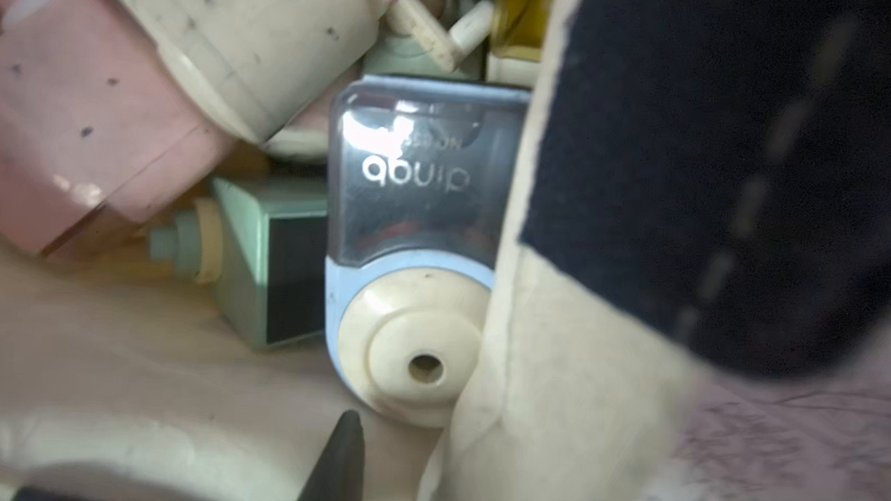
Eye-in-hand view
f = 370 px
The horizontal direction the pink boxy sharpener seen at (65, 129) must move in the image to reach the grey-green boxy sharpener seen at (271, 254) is right.
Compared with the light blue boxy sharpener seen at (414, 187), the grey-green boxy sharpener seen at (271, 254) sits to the left in the photo.
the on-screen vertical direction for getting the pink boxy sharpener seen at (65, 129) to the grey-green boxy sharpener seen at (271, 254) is down
